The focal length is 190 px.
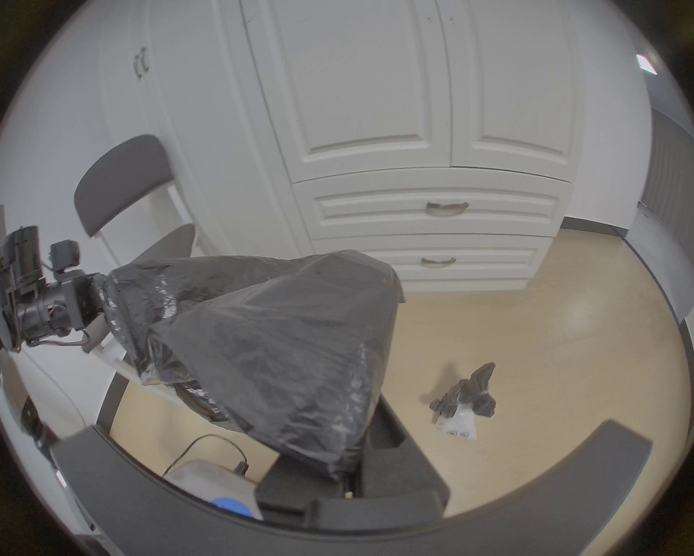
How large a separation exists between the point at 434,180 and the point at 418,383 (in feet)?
1.71

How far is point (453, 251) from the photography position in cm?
51.4

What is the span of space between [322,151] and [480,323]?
2.257ft

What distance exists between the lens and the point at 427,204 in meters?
0.43

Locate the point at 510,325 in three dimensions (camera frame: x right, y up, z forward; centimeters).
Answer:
(55.4, -16.1, 49.4)

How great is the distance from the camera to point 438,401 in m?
0.35

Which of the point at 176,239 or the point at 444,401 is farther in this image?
the point at 176,239

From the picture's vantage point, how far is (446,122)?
29.2 cm

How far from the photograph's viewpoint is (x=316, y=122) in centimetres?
33.5

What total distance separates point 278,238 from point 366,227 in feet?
0.96

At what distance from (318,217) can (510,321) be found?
71.5 centimetres

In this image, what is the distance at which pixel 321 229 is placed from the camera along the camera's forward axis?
0.54 metres

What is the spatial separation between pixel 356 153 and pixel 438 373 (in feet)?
1.98

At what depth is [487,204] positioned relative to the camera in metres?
0.39

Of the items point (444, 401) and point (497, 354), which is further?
point (497, 354)

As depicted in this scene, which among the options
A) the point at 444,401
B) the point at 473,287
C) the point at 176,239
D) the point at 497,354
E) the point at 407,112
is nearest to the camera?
the point at 407,112

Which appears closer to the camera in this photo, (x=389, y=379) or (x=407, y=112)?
(x=407, y=112)

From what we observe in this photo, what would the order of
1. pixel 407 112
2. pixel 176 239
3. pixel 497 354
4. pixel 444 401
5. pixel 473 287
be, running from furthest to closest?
1. pixel 473 287
2. pixel 497 354
3. pixel 176 239
4. pixel 444 401
5. pixel 407 112

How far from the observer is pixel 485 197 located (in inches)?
14.95

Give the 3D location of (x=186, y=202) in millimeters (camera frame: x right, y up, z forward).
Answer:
(-581, 273, 519)

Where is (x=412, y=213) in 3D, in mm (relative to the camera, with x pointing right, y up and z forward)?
(173, 167, 456)

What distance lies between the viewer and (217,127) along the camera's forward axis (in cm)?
34.2

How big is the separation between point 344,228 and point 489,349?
574 millimetres
